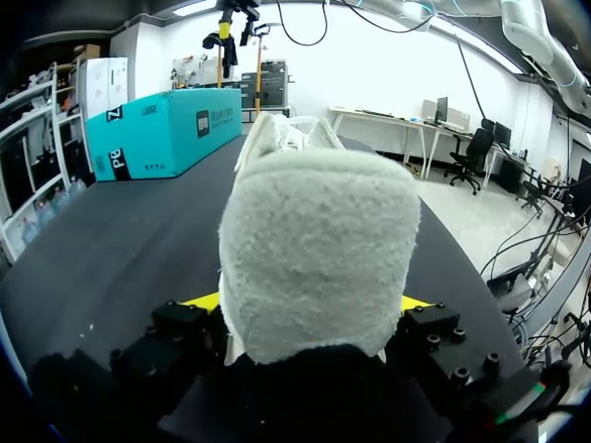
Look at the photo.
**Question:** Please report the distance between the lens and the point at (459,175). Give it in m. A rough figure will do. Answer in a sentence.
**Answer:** The camera is 2.5 meters from the point at (459,175).

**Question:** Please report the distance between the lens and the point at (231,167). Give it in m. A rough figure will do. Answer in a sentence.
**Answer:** The camera is 0.4 meters from the point at (231,167).

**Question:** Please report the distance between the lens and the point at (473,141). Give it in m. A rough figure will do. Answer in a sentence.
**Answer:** The camera is 2.0 meters from the point at (473,141).

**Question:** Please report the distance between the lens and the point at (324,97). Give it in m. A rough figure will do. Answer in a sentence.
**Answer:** The camera is 2.7 meters from the point at (324,97).

